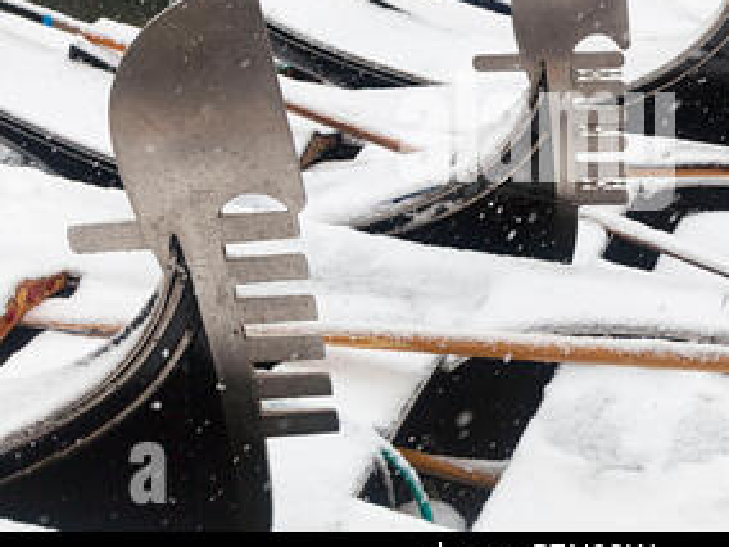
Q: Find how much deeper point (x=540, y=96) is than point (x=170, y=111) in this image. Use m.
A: 1.04
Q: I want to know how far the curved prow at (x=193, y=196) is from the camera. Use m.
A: 3.36
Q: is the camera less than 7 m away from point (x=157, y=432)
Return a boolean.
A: True
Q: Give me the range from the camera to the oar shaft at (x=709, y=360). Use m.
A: 3.76
